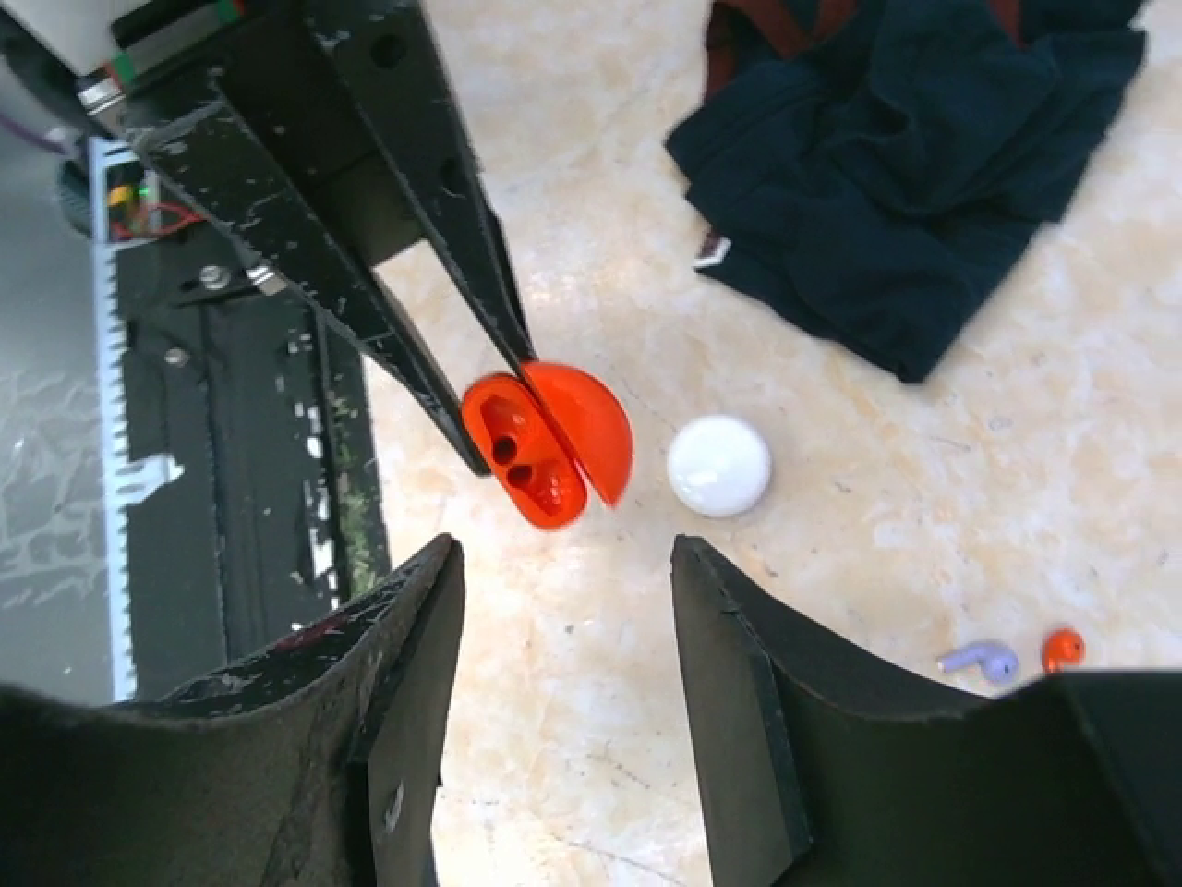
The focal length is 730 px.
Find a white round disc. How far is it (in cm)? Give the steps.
Location: (721, 461)
Edge pixels: (667, 466), (771, 466)
Size in the image = 771 - 667 = 104 px
True size ~ 4.8 cm
Distance from the camera = focal length * true size / size in the image = 730 * 4.8 / 104 = 33.7 cm
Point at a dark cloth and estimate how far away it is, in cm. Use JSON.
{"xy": [880, 156], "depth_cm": 32.0}
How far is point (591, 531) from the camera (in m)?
0.363
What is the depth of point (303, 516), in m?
0.384
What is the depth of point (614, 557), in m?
0.359
